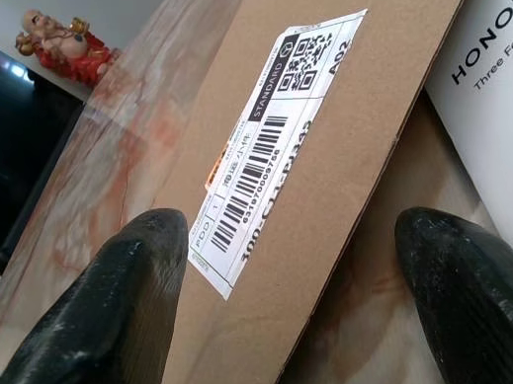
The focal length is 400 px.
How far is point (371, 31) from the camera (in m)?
0.121
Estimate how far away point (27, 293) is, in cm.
43.1
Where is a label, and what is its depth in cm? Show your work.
Position in the image: (266, 145)
Endpoints: (201, 275), (321, 23)
Span in pixels = sqrt((321 - 201)^2 + (275 - 23)^2) = 279 px
Actual span ≈ 10.6 cm
Depth = focal length * actual span / span in pixels = 400 * 10.6 / 279 = 15.2 cm
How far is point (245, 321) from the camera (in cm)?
11.5
